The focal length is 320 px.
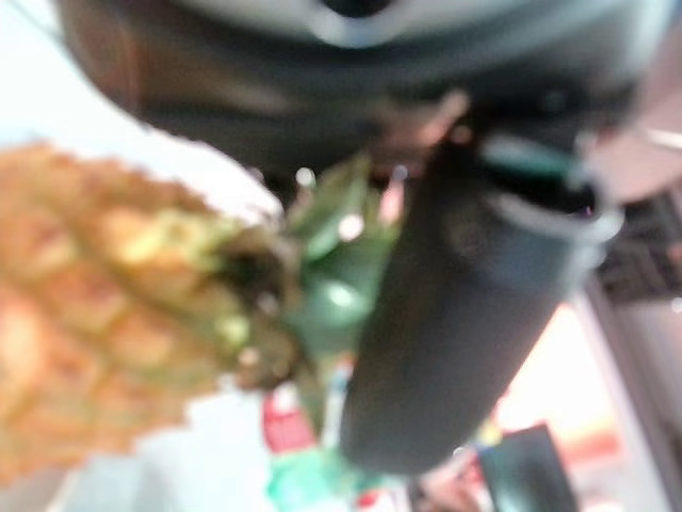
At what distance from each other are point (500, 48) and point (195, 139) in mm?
70

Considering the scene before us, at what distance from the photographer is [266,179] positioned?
0.098 meters

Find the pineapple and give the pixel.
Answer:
(107, 308)

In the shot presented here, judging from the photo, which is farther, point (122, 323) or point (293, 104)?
point (122, 323)

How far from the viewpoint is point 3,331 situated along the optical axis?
0.285ft

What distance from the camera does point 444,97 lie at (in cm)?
6.3

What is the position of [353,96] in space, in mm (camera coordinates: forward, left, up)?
(63, 1, 34)

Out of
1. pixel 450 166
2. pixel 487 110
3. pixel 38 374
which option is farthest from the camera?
pixel 38 374

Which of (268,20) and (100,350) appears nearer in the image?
(268,20)

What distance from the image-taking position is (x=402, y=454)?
59 millimetres

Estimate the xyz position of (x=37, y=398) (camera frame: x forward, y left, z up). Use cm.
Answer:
(8.9, 8.9, -3.6)

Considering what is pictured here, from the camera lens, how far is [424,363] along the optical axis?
0.046 meters

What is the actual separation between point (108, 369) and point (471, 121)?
11.9cm

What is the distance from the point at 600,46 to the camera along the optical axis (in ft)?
0.152

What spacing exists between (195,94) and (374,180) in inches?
1.82

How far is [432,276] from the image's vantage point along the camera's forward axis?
4.1cm

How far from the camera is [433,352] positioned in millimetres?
45

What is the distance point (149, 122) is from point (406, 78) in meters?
0.060
